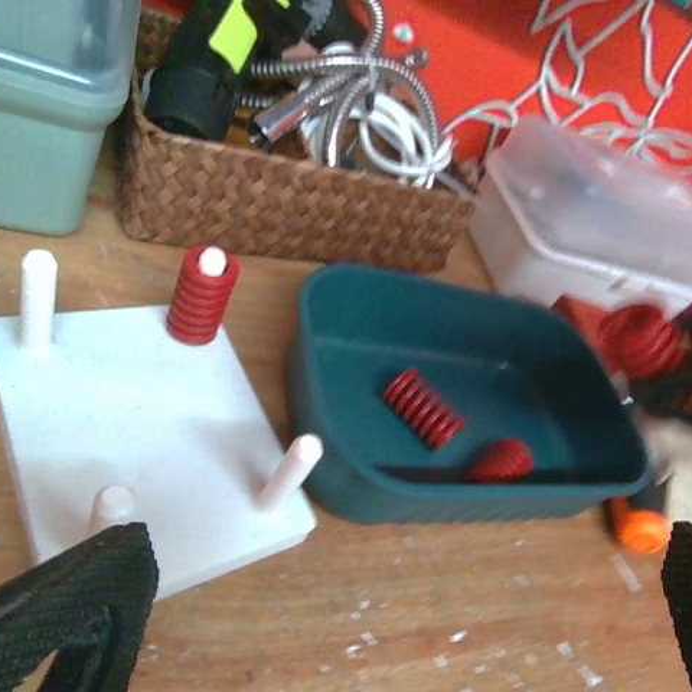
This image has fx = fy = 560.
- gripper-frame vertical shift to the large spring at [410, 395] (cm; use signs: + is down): 11.8
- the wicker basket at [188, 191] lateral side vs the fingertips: left
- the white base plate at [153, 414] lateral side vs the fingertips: left
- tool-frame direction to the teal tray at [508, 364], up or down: down
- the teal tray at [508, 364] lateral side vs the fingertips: right
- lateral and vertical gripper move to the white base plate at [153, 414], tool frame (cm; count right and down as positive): (-13.2, 8.1)
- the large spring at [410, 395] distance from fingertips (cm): 28.5
